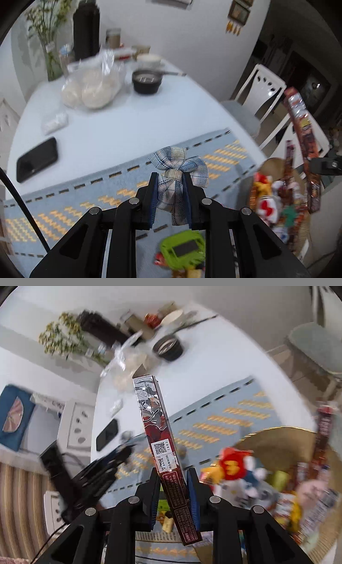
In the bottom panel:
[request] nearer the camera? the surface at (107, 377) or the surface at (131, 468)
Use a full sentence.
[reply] Looking at the surface at (107, 377) and the surface at (131, 468), what sits nearer the lens is the surface at (131, 468).
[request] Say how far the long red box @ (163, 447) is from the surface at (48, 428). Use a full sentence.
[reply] The distance from the long red box @ (163, 447) to the surface at (48, 428) is 51.0 inches.
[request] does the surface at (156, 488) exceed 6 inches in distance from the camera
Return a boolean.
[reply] false
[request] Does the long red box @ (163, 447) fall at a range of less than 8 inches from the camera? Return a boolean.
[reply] true
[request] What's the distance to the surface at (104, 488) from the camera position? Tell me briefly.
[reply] The depth of the surface at (104, 488) is 6.7 inches.
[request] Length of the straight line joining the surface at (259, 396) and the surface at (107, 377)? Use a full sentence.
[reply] The direct distance between the surface at (259, 396) and the surface at (107, 377) works out to 32.2 inches.
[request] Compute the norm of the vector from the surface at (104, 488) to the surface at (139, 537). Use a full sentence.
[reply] As the crow flies, the surface at (104, 488) to the surface at (139, 537) is 10.4 inches.
